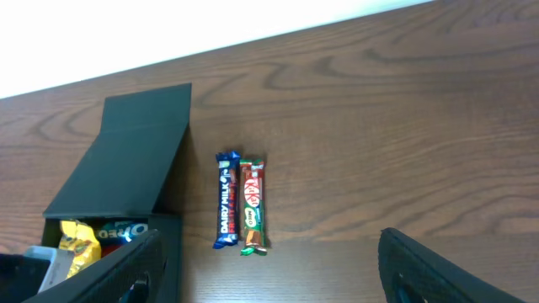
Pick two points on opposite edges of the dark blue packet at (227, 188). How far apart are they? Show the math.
Actual size ≈ 14.0 cm
Endpoints: (225, 245), (229, 152)
Size in pixels = √((229 − 225)² + (245 − 152)²) = 93 px
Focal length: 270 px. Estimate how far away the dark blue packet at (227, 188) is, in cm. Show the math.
Distance from the camera = focal length × actual size / size in pixels = 270 × 14.0 / 93 = 40.6 cm
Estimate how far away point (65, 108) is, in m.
0.59
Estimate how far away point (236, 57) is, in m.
0.50
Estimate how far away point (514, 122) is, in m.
0.35
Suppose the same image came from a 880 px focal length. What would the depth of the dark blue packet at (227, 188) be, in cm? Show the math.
Distance from the camera = focal length × actual size / size in pixels = 880 × 14.0 / 93 = 132.5 cm
